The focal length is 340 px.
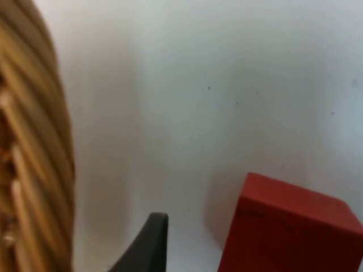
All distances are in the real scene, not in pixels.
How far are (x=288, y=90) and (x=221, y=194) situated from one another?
0.193 ft

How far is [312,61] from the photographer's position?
0.507ft

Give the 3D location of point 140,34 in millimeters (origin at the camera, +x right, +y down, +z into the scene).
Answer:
(-20, -57, 176)

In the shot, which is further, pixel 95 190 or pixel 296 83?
pixel 95 190

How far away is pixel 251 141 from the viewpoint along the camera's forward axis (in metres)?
0.165

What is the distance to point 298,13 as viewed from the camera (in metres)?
0.154

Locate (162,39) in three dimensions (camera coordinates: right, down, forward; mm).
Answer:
(-9, -53, 173)

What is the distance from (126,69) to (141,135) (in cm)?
3.5

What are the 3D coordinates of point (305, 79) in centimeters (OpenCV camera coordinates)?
(5.6, -3.0, 15.6)

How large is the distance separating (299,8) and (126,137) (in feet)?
0.341

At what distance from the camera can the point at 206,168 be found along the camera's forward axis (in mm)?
176

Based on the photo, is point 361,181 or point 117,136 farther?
point 117,136

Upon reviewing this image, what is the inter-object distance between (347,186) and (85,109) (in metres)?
0.137

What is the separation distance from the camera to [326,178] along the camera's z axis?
0.157 m

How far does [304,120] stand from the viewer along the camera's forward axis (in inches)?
6.20

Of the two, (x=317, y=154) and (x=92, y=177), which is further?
(x=92, y=177)

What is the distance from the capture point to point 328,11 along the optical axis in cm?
15.1

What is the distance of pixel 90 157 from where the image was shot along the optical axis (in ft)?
0.631

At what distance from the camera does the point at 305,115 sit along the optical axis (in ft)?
0.516

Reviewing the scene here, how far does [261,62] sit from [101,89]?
0.084 metres
